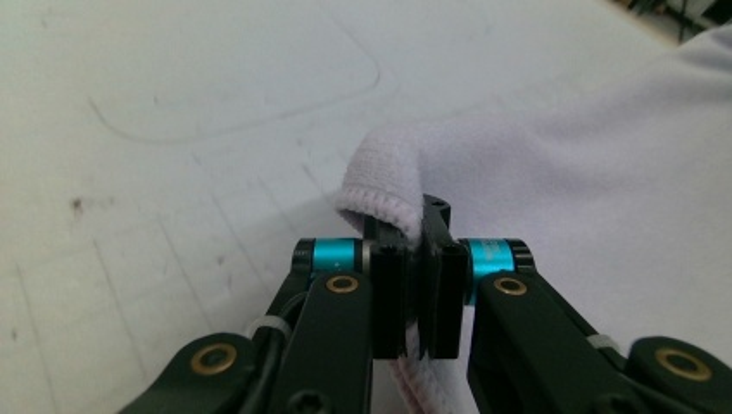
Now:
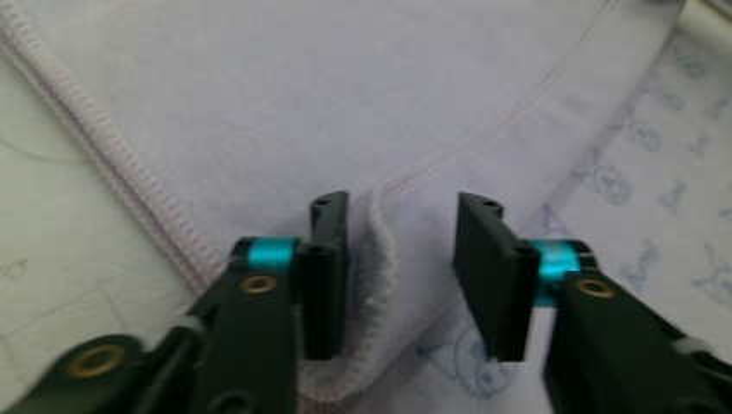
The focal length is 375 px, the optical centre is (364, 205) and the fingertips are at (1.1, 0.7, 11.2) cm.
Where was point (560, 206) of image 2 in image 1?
[524, 208]
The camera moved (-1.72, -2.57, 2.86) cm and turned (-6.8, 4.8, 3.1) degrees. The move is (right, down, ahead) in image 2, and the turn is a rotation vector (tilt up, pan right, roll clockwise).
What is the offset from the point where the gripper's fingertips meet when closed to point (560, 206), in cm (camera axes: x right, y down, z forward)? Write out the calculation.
Match in image 1: (524, 208)
Lens distortion: small
With the camera's turn undone = (524, 208) rotated by (6.8, -4.8, -3.1) degrees = (488, 156)
Shift in x = 488 - 560 = -72 px
Pixels from centre = 488 - 364 = 124 px
Depth = (focal length * move right - pixels from centre * move ahead) / shift = (375 * (-1.72) - 124 * 2.86) / (-72) = (-645 - 354.64) / (-72) = -999.64 / (-72) = 13.9 cm
Right of the camera = (x - centre x) * depth / focal length = (560 - 364) * 13.9 / 375 = 7.3 cm
Down from the camera = (y - centre y) * depth / focal length = (206 - 205) * 13.9 / 375 = 0.0 cm
Offset = (right, down, depth) - fingertips = (7.3, 0.0, 13.9) - (1.1, 0.7, 11.2) = (6.2, -0.7, 2.7) cm
If I closed now, would that point be between the fingertips? no
